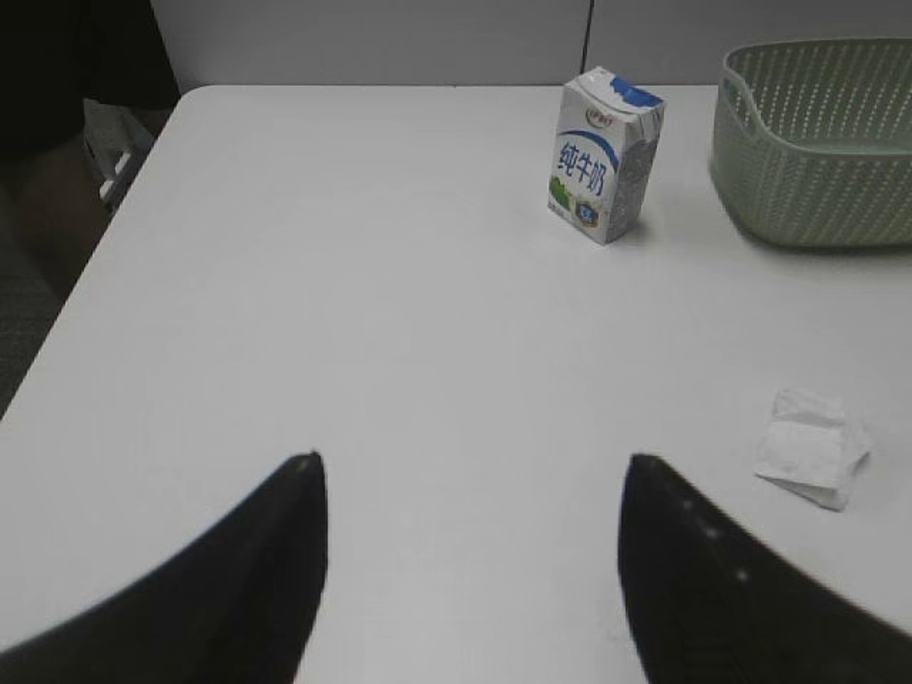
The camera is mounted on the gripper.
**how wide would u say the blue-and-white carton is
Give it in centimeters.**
7.1 cm

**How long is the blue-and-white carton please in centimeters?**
11.1 cm

